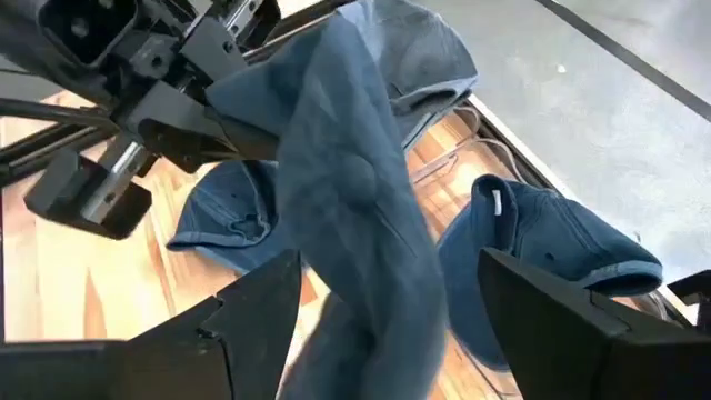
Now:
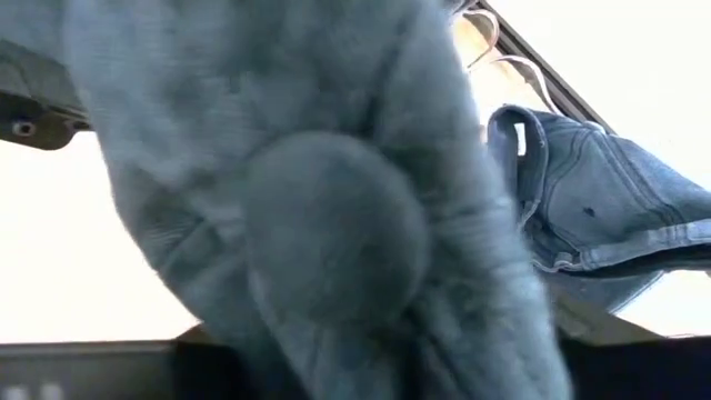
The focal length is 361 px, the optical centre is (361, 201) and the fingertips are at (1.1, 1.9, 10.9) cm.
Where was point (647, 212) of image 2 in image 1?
[590, 255]
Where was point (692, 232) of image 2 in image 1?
[621, 268]
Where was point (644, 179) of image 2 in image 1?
[587, 230]
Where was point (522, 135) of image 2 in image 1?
[498, 199]
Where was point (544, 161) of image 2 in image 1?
[515, 218]
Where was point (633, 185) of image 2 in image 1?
[580, 234]
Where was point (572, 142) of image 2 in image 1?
[535, 203]
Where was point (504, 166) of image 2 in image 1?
[485, 222]
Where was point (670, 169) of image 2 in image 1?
[604, 222]
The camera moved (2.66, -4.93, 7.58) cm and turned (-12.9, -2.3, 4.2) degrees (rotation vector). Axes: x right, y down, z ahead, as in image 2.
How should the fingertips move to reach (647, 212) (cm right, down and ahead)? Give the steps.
Same point in image 1: (590, 255)
Lens distortion: small
Without the rotation = (590, 255) rotated by (12.9, 2.3, -4.2) degrees = (611, 156)
Disparity in y = 156 − 212 = -56 px
Pixels from centre = 156 − 201 = -45 px
Depth = (focal length × move down − pixels from centre × move ahead) / disparity = (361 × (-4.93) − (-45) × 7.58) / (-56) = (-1779.73 − (-341.1)) / (-56) = -1438.63 / (-56) = 25.7 cm
Right of the camera ≈ 20.6 cm
Down from the camera ≈ 0.8 cm
From the fingertips = (right, down, depth) − fingertips = (20.6, 0.8, 25.7) − (1.1, 1.9, 10.9) = (19.5, -1.1, 14.8) cm
Would closing now pinch that exact spot? no
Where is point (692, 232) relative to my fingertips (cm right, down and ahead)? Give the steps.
Same point in image 1: (621, 268)
Lens distortion: small
Without the rotation = (621, 268) rotated by (12.9, 2.3, -4.2) degrees = (642, 167)
Disparity in y = 167 − 232 = -65 px
Pixels from centre = 167 − 201 = -34 px
Depth = (focal length × move down − pixels from centre × move ahead) / disparity = (361 × (-4.93) − (-34) × 7.58) / (-65) = (-1779.73 − (-257.72)) / (-65) = -1522.01 / (-65) = 23.4 cm
Right of the camera ≈ 21.8 cm
Down from the camera ≈ 2.1 cm
From the fingertips = (right, down, depth) − fingertips = (21.8, 2.1, 23.4) − (1.1, 1.9, 10.9) = (20.7, 0.2, 12.5) cm
Would closing now pinch that exact spot? no
